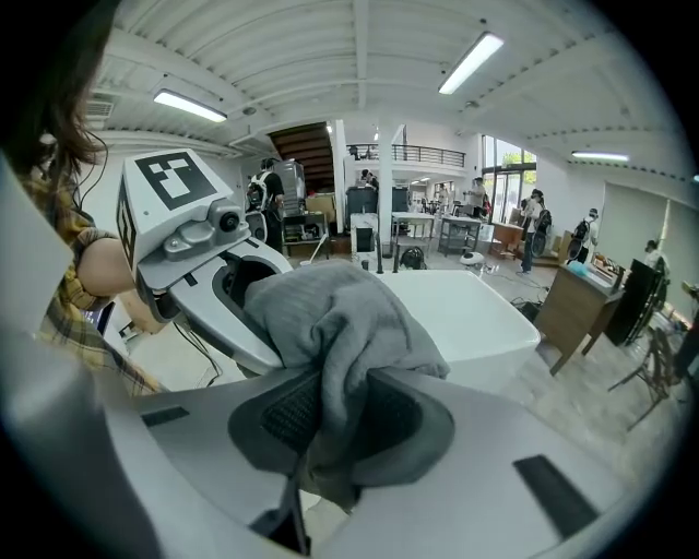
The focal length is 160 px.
I need to know if the spot at pixel (321,176) is closer than 3.2 m to the camera. Write 1 for yes and 0 for no. 0
depth of the spot at pixel (267,147)
Use m. Answer in a sentence. I'd say 3.11 m.
What depth would a depth sensor at the camera report for the spot at pixel (390,168), in m? Answer in a sentence. The spot at pixel (390,168) sits about 2.49 m away.
please estimate depth for the spot at pixel (371,230)
Use m. Tell me briefly. 2.62 m from the camera.
Is the spot at pixel (427,224) or the spot at pixel (417,302) the nearer one? Tell me briefly. Looks like the spot at pixel (417,302).
What's the distance from my viewpoint to the spot at pixel (383,211), in m? Tell me briefly. Somewhere near 2.81 m.
